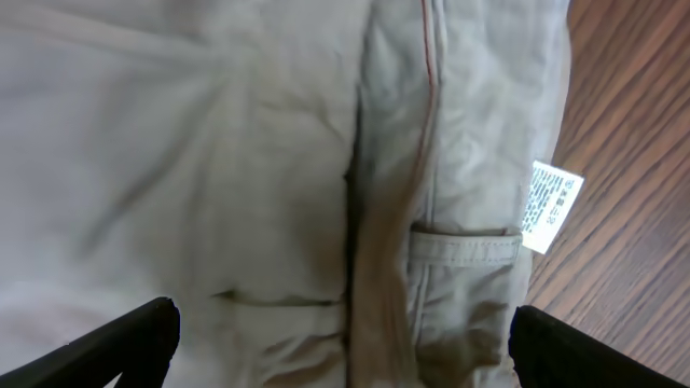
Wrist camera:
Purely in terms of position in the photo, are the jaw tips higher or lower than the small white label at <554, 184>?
Lower

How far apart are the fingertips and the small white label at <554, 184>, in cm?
Around 13.4 cm

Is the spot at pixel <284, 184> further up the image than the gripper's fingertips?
Yes

